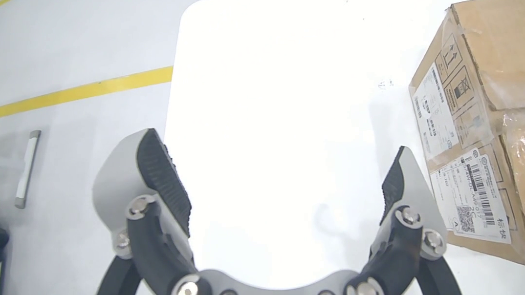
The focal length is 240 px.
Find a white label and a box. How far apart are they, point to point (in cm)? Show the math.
White label: pixel (467, 196), depth ≈ 23.3 cm
Box: pixel (506, 83), depth ≈ 19.0 cm
Difference across the image ≈ 10.8 cm
Depth difference = 23.3 - 19.0 = 4.3 cm
Distance = √(difference across the image² + depth difference²) = √(10.8² + 4.3²) = 11.6 cm
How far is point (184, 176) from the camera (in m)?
0.41
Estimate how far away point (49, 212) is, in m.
1.20
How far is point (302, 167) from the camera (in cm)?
37.2
